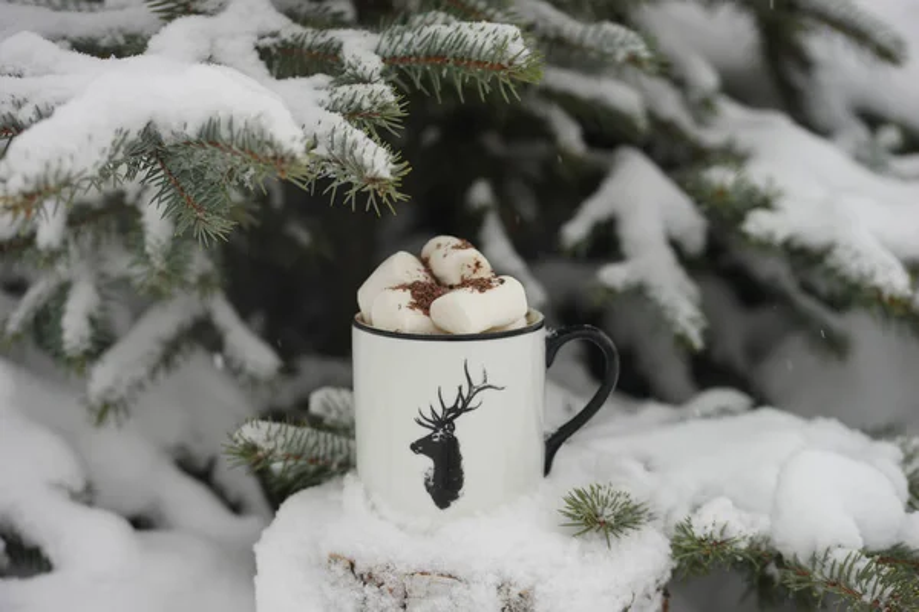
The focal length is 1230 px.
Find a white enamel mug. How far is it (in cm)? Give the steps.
Pixel: (460, 415)
Edges: (359, 449), (616, 363)
Span in pixels = √((616 − 359)² + (449 − 363)²) = 271 px
Physical span ≈ 12.1 cm
Distance from the camera = focal length × physical span ÷ span in pixels = 1230 × 12.1 ÷ 271 = 54.9 cm
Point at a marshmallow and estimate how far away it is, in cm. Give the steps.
Pixel: (480, 308)
Edges: (431, 319), (526, 297)
Span in pixels = √((526 − 431)² + (319 − 297)²) = 98 px
Physical span ≈ 4.2 cm
Distance from the camera = focal length × physical span ÷ span in pixels = 1230 × 4.2 ÷ 98 = 52.7 cm
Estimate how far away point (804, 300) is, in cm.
76.0
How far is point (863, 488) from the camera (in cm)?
57.7
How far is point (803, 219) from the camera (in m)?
0.664
